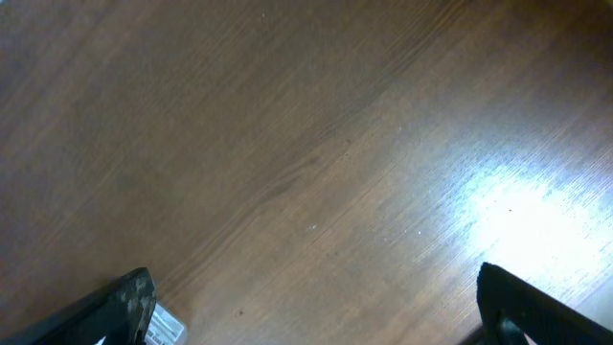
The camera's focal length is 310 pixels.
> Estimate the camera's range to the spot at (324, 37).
0.382m
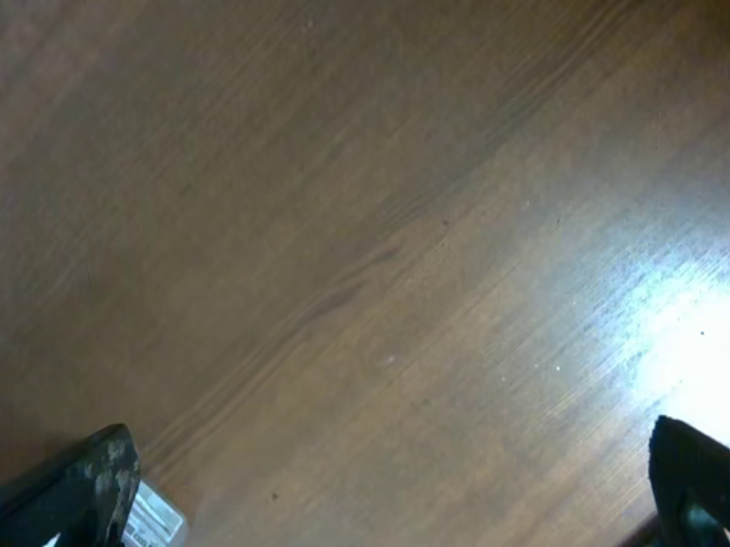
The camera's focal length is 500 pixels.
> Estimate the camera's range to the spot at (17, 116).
0.399m
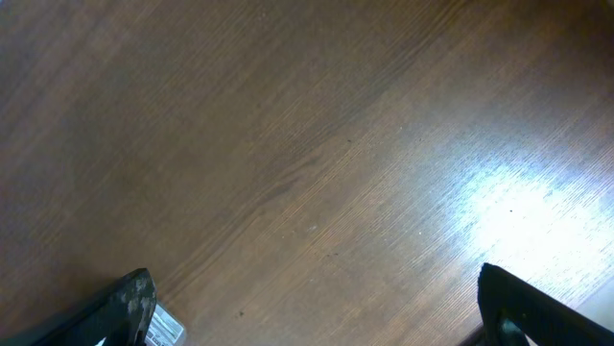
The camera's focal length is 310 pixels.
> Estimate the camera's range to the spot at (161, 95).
0.393m
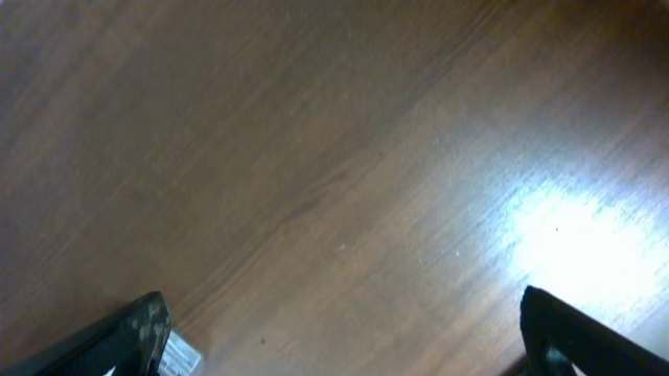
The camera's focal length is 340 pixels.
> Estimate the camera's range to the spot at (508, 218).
0.394m
